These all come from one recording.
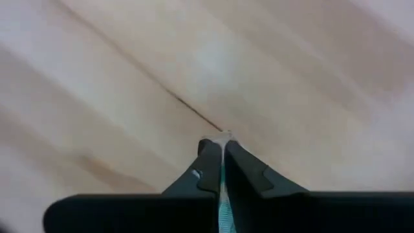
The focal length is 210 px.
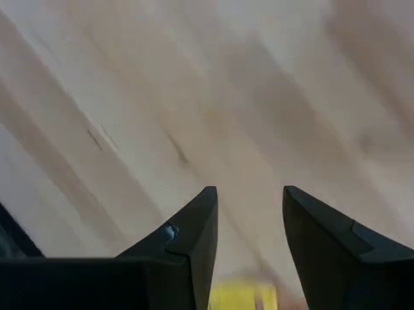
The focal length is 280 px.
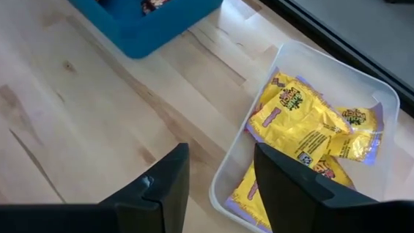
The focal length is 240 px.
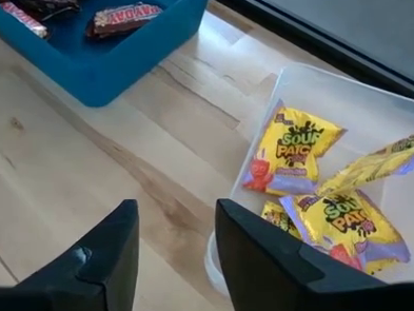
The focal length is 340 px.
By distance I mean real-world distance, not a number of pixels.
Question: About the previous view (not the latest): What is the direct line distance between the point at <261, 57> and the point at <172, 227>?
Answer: 28.4 cm

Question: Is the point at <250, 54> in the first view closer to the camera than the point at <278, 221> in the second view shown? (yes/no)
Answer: yes

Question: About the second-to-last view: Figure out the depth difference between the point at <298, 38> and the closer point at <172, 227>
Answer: 27.1 cm

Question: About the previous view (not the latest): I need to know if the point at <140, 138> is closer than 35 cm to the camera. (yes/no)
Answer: yes

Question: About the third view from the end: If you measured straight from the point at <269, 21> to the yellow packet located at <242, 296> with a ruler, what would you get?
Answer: 18.7 cm

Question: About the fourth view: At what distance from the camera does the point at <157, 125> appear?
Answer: 32.1 cm

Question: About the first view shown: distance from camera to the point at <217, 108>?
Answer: 12.2 cm

